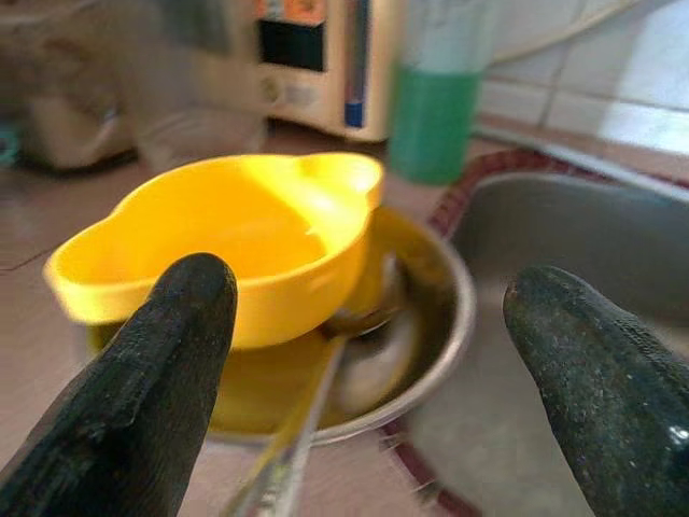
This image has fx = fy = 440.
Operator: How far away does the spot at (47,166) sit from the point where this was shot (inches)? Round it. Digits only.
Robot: 13
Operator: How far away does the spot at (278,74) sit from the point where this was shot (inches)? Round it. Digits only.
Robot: 13
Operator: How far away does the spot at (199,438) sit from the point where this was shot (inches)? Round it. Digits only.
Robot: 3
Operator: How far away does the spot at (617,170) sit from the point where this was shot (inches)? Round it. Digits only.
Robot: 14
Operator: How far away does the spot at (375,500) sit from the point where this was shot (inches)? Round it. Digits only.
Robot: 6
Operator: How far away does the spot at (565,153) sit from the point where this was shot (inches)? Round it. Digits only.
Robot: 15
